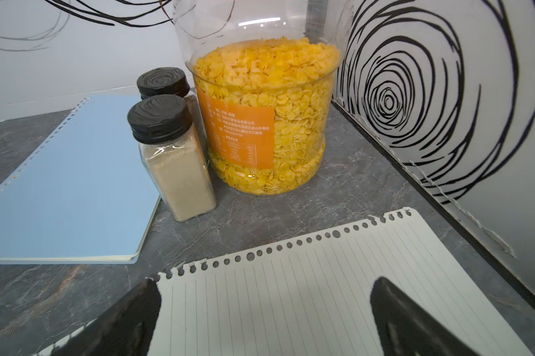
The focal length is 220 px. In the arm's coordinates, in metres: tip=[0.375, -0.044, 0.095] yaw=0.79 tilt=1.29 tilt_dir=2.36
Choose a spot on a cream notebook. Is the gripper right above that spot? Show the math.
Cream notebook: at (275, 300)
Going straight down, the gripper lands at: (266, 337)
Error right in the picture ≈ 0.006 m
Error up in the picture ≈ 0.022 m
Picture right, in the arm's axes = (cos(yaw), sin(yaw)) = (cos(0.79), sin(0.79)) = (0.704, 0.710)
Picture up, in the arm's axes = (-sin(yaw), cos(yaw)) = (-0.710, 0.704)
Move = error right × picture right + error up × picture up = 0.006 × (0.704, 0.710) + 0.022 × (-0.710, 0.704) = (-0.011, 0.020) m
Goal = tip + move = (0.375, -0.044) + (-0.011, 0.020) = (0.364, -0.024) m
Distance to move = √((-0.011)² + 0.020²) = 0.023 m
Lined up (within 0.02 m)? 0.023 ≥ 0.02, so no
